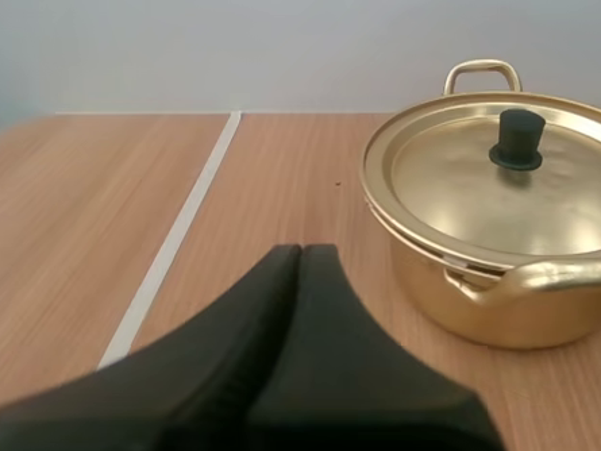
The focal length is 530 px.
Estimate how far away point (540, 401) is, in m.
0.24
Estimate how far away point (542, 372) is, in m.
0.26
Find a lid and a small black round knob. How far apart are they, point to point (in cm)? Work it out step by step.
Lid: pixel (503, 178), depth: about 26.9 cm
Small black round knob: pixel (521, 127), depth: about 26.6 cm
Difference across the image: about 2.8 cm
Depth difference = 26.9 - 26.6 = 0.3 cm
Total distance = sqrt(difference across the image^2 + depth difference^2) = sqrt(2.8^2 + 0.3^2) = 2.8 cm
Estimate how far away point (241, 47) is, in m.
0.47
